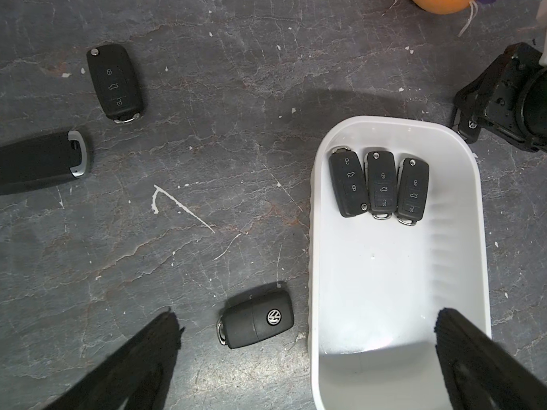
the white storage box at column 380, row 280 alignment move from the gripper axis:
78 mm right / 131 mm down
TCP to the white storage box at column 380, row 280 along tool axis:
145 mm
